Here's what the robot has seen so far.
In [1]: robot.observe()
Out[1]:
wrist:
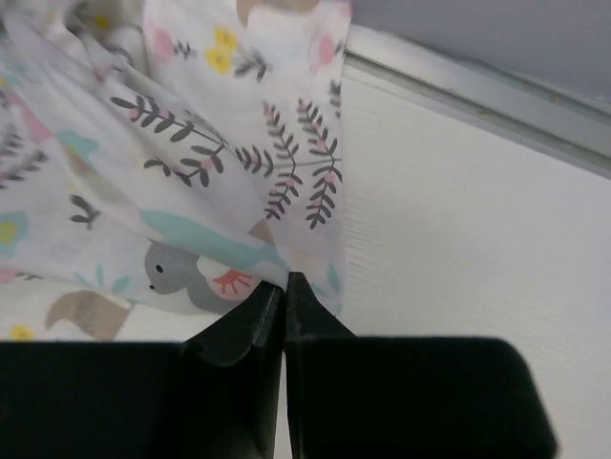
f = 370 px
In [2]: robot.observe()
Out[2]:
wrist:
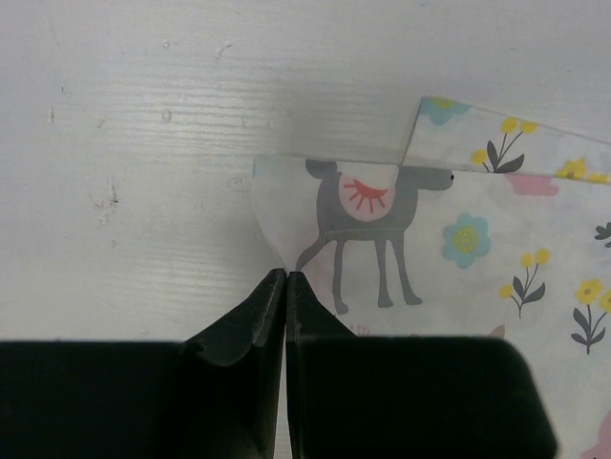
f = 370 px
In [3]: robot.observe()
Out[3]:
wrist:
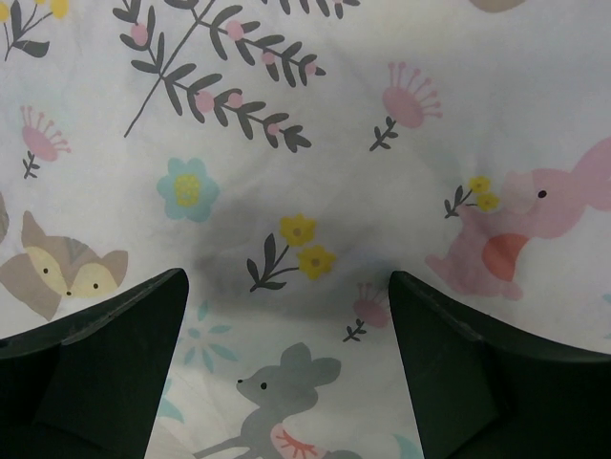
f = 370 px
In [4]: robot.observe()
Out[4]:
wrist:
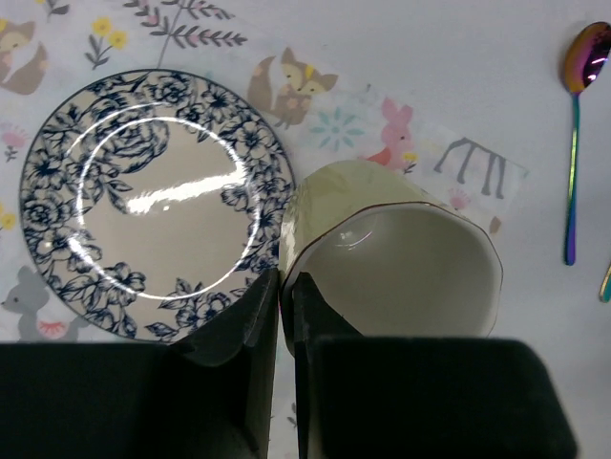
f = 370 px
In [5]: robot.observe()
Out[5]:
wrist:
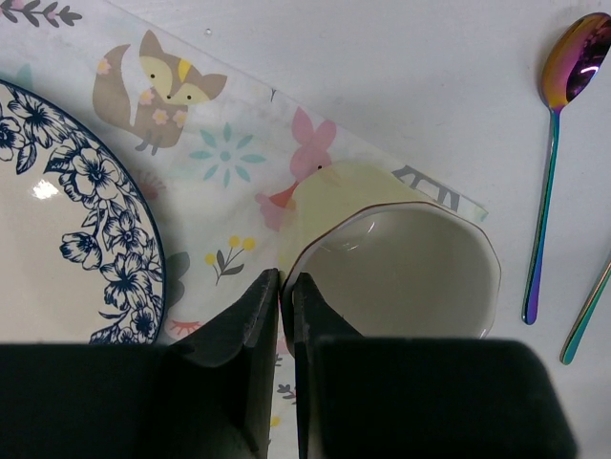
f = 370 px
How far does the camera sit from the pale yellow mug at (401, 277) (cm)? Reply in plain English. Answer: Looks like 19.5 centimetres.
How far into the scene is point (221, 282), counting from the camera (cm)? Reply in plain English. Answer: Point (221, 282) sits about 23.9 centimetres away.
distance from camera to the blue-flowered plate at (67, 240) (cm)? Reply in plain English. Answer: The blue-flowered plate at (67, 240) sits about 21.6 centimetres away.
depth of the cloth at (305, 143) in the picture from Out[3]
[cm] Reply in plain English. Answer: That's 13.6 centimetres.
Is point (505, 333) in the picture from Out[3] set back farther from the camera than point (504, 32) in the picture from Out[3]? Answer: No
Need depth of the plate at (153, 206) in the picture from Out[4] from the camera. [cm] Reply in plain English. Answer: Looks like 30.6 centimetres.
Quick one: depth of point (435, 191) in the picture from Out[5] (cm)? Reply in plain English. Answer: The camera is 24.7 centimetres from point (435, 191) in the picture from Out[5].
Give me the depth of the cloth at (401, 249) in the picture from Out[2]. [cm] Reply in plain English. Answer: 17.8 centimetres.
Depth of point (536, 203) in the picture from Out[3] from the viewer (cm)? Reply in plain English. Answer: Its depth is about 12.9 centimetres.
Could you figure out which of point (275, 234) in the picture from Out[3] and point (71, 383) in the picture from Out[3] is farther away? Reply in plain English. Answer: Point (275, 234) in the picture from Out[3] is further away.
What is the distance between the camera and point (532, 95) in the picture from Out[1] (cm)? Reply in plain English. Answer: 24.1 centimetres.
